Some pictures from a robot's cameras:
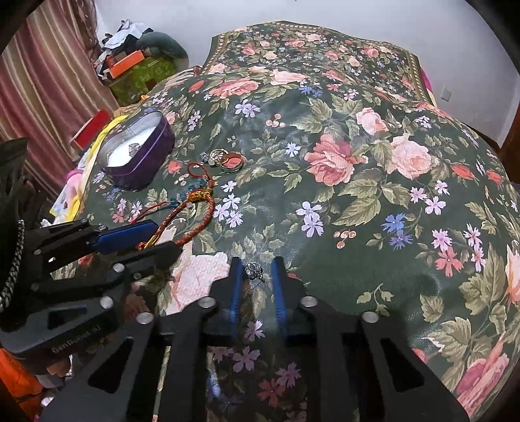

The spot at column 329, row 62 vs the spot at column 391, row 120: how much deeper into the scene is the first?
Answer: My estimate is 0.240 metres.
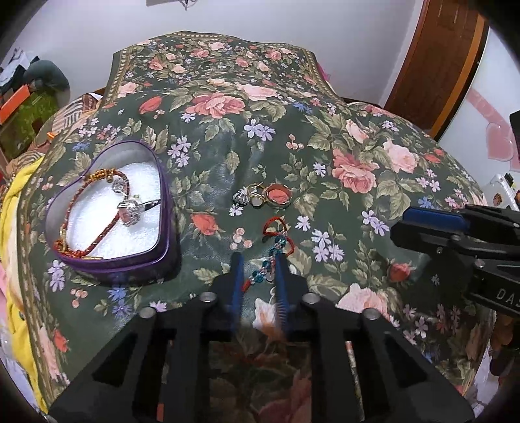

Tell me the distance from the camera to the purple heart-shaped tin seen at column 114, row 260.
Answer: The camera is 0.075 metres from the purple heart-shaped tin seen at column 114, row 260.
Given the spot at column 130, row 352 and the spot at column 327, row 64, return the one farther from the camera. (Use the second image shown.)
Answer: The spot at column 327, row 64.
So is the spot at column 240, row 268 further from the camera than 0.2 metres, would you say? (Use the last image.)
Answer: no
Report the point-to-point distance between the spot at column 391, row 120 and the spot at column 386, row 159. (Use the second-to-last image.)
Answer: Approximately 0.071 metres.
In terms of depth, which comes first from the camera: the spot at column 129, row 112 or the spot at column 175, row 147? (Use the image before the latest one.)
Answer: Going with the spot at column 175, row 147.
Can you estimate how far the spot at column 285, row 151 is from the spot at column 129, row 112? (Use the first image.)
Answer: My estimate is 0.906 metres.
